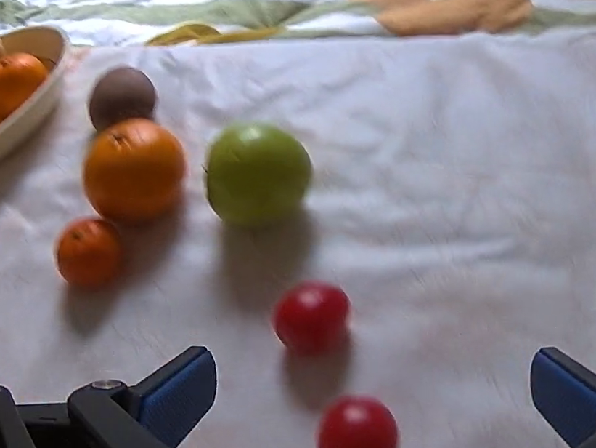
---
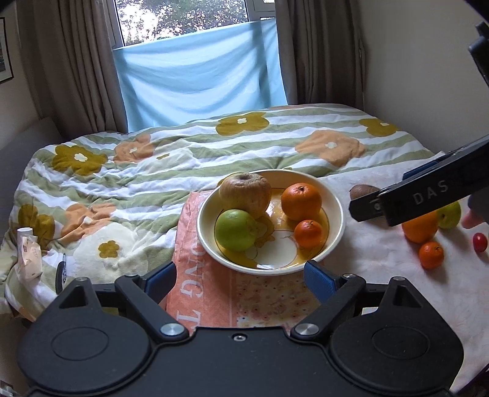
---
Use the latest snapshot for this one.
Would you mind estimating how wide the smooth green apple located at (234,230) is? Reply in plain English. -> Looks like 5.3 cm.
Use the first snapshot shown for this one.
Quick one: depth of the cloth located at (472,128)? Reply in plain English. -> Roughly 32.3 cm from the viewpoint.
